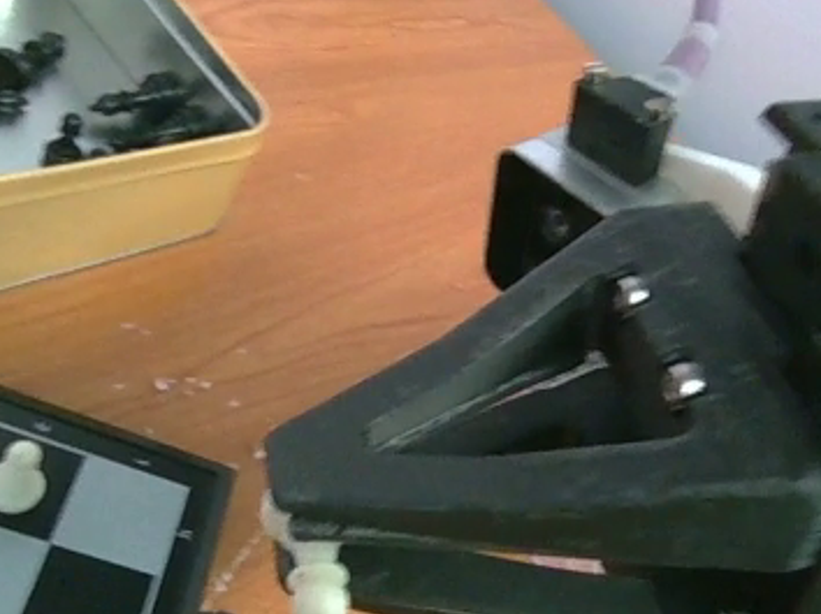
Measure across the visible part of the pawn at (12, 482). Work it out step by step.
Real size: about 2.0 cm
Edge pixels: (12, 443), (12, 513)
Size in pixels = 513 - 443 = 70 px
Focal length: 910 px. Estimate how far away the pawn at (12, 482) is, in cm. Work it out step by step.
Depth = focal length * real size / size in pixels = 910 * 2.0 / 70 = 26.0 cm
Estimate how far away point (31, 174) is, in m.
0.283
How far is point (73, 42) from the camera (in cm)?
41.0
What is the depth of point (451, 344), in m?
0.148
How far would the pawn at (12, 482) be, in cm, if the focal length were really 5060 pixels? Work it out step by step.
Depth = focal length * real size / size in pixels = 5060 * 2.0 / 70 = 144.6 cm
